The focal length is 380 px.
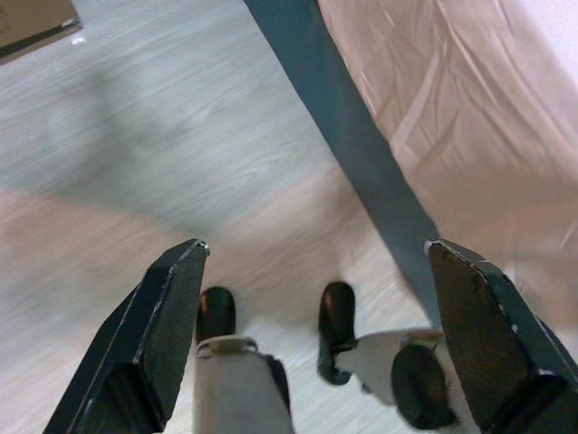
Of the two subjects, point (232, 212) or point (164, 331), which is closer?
point (164, 331)

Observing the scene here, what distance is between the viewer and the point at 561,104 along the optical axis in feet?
1.083

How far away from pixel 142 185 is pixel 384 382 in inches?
19.21

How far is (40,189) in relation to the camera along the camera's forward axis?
1.994 ft

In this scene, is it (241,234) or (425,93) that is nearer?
(425,93)

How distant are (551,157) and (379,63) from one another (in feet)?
0.765

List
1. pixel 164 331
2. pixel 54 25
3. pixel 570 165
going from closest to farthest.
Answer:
1. pixel 164 331
2. pixel 570 165
3. pixel 54 25

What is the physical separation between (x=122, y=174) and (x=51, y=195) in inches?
4.52

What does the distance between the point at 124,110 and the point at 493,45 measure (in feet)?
1.865

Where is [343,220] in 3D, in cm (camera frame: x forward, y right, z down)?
(72.6, 10.6, 0.6)

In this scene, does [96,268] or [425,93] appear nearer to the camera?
[425,93]

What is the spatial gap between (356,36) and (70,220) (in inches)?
20.61

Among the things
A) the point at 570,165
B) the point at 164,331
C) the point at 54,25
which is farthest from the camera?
the point at 54,25

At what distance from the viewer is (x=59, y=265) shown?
601 mm

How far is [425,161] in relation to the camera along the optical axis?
50.0 cm

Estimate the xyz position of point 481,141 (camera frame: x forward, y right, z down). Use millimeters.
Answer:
(412, 215, -85)

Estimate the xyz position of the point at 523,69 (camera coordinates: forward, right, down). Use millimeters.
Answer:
(340, 218, -137)

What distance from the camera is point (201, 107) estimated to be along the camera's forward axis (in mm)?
680

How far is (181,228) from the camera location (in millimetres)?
653

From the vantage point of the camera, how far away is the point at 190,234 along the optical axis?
65.6 cm

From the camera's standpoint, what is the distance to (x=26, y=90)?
2.047 feet

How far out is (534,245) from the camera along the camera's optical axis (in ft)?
1.386

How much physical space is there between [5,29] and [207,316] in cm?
53.4
